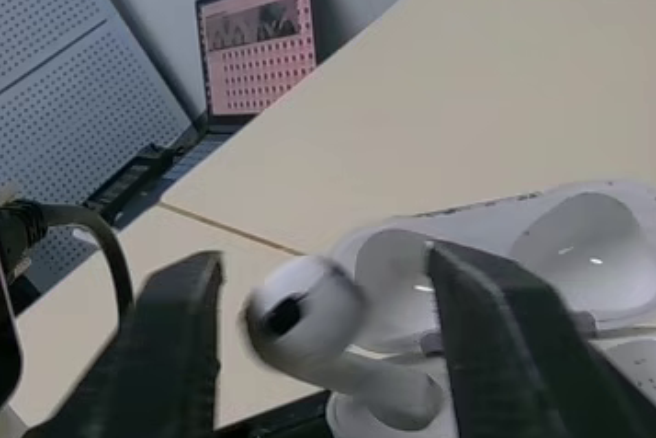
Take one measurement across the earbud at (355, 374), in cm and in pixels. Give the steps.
Actual size ≈ 2.8 cm
Endpoints: (269, 276), (404, 429)
Size in the image = √((404 − 269)² + (429 − 276)²) = 204 px
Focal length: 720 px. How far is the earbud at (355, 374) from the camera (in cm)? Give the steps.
Distance from the camera = focal length × actual size ÷ size in the image = 720 × 2.8 ÷ 204 = 9.9 cm
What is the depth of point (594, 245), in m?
0.099
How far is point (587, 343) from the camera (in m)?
0.073
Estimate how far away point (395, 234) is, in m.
0.101
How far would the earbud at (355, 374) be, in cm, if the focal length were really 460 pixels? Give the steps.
Distance from the camera = focal length × actual size ÷ size in the image = 460 × 2.8 ÷ 204 = 6.3 cm
